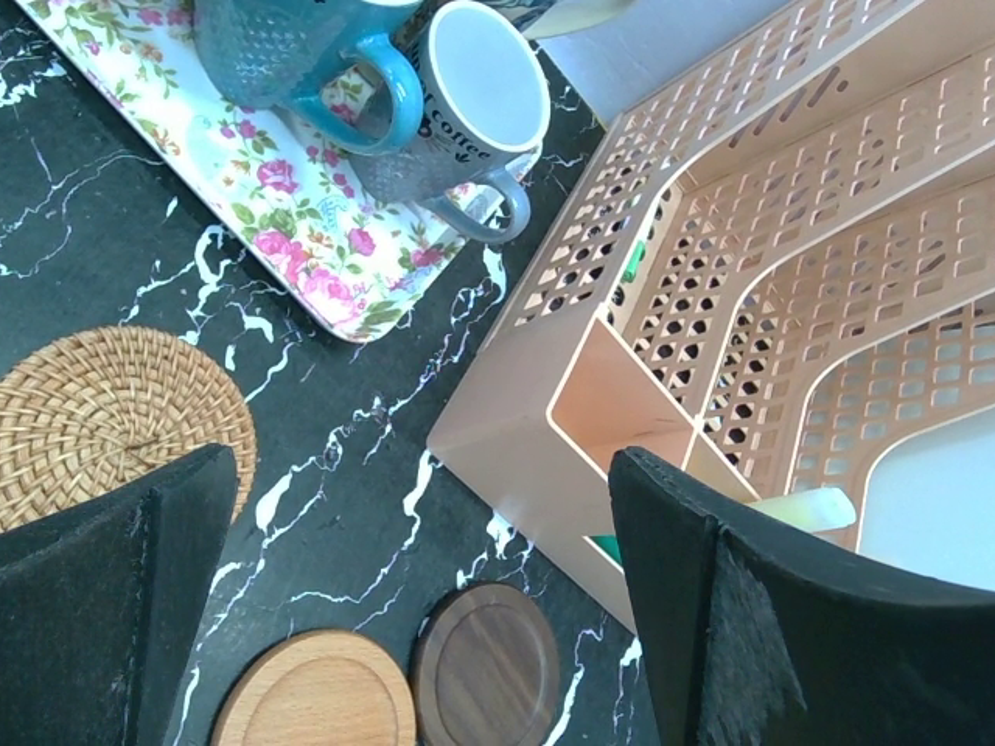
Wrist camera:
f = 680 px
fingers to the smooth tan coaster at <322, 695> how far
17.6 cm
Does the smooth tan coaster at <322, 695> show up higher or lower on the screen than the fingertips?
lower
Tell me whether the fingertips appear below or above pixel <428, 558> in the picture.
above
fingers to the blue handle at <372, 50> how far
18.0 cm
